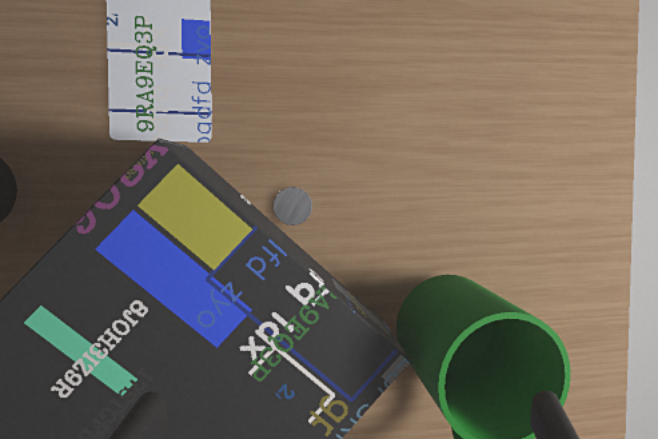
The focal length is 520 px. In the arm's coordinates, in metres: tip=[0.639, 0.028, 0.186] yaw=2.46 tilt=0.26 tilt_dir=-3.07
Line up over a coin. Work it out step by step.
Coin: at (292, 206)
Going straight down, the gripper lands at: (320, 307)
Offset right in the image ≈ -0.010 m
Offset up in the image ≈ 0.044 m
Image right, in the arm's axes = (cos(yaw), sin(yaw)) = (cos(2.46), sin(2.46)) = (-0.777, 0.630)
Image up, in the arm's axes = (-sin(yaw), cos(yaw)) = (-0.630, -0.777)
Move = offset right × image right + offset up × image up = -0.010 × (-0.777, 0.630) + 0.044 × (-0.630, -0.777) = (-0.020, -0.040) m
Goal = tip + move = (0.639, 0.028) + (-0.020, -0.040) = (0.619, -0.012) m
Length of the move = √((-0.020)² + (-0.040)²) = 0.045 m
Already lined up (within 0.02 m)? 0.045 ≥ 0.02, so no
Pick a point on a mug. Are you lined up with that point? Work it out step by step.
Mug: at (481, 364)
Going straight down, the gripper lands at: (320, 307)
Offset right in the image ≈ 0.105 m
Offset up in the image ≈ -0.058 m
Image right, in the arm's axes = (cos(yaw), sin(yaw)) = (cos(2.46), sin(2.46)) = (-0.777, 0.630)
Image up, in the arm's axes = (-sin(yaw), cos(yaw)) = (-0.630, -0.777)
Move = offset right × image right + offset up × image up = 0.105 × (-0.777, 0.630) + (-0.058) × (-0.630, -0.777) = (-0.045, 0.111) m
Goal = tip + move = (0.639, 0.028) + (-0.045, 0.111) = (0.594, 0.139) m
Length of the move = √((-0.045)² + 0.111²) = 0.120 m
Lined up (within 0.02 m)? 0.120 ≥ 0.02, so no
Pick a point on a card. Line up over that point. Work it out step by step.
Card: at (159, 62)
Going straight down, the gripper lands at: (320, 307)
Offset right in the image ≈ -0.081 m
Offset up in the image ≈ 0.127 m
Image right, in the arm's axes = (cos(yaw), sin(yaw)) = (cos(2.46), sin(2.46)) = (-0.777, 0.630)
Image up, in the arm's axes = (-sin(yaw), cos(yaw)) = (-0.630, -0.777)
Move = offset right × image right + offset up × image up = -0.081 × (-0.777, 0.630) + 0.127 × (-0.630, -0.777) = (-0.017, -0.150) m
Goal = tip + move = (0.639, 0.028) + (-0.017, -0.150) = (0.622, -0.122) m
Length of the move = √((-0.017)² + (-0.150)²) = 0.151 m
Already lined up (within 0.02 m)? 0.151 ≥ 0.02, so no
